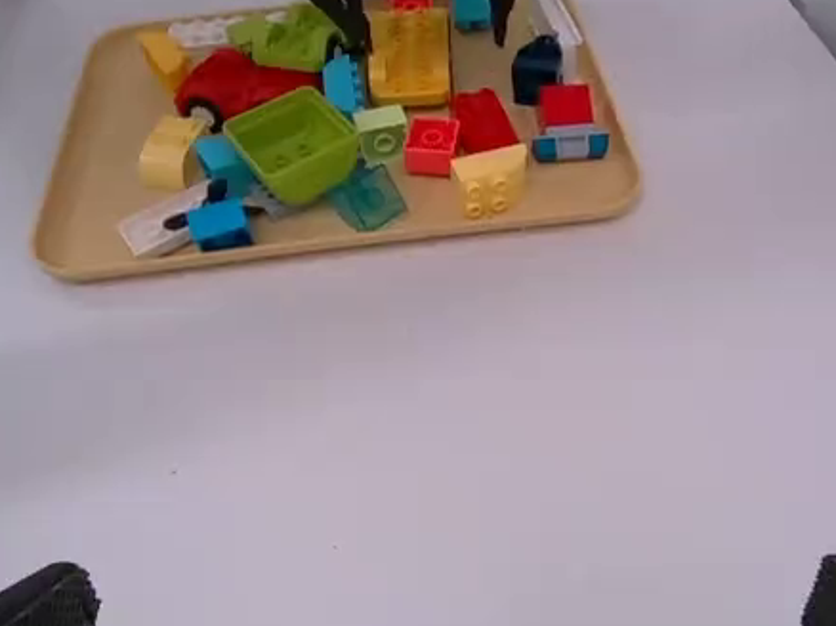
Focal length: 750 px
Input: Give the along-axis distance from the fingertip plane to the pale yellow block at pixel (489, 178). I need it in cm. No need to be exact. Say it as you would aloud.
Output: Thirty-seven centimetres.
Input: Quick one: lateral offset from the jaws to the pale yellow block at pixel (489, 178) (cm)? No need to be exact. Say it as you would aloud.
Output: Right by two centimetres.
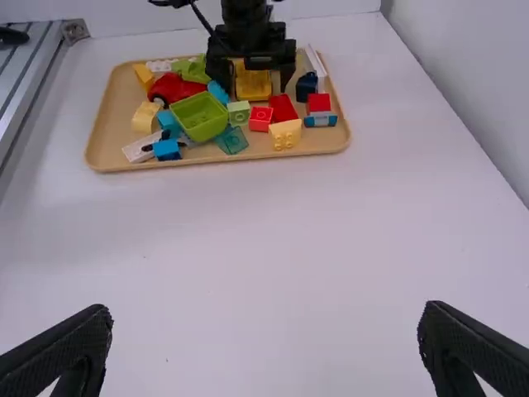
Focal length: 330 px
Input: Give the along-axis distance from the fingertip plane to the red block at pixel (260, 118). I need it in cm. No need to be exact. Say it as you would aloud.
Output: Forty centimetres.
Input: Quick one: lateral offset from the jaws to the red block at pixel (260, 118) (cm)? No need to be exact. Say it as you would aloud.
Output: Left by one centimetre.
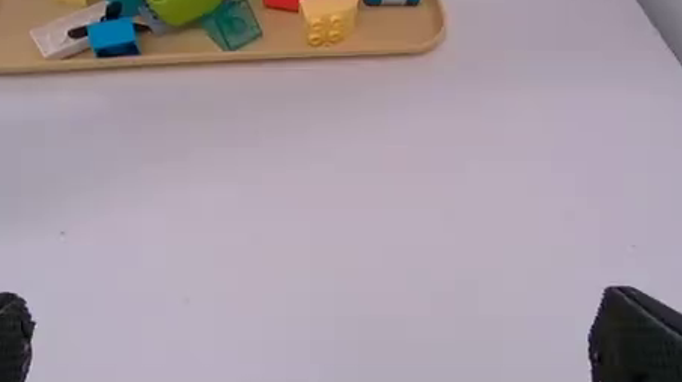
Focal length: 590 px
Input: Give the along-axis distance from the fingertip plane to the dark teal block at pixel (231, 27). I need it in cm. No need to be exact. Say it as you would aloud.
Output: Thirty-seven centimetres.
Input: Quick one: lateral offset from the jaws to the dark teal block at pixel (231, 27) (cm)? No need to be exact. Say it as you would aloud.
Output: Left by seven centimetres.
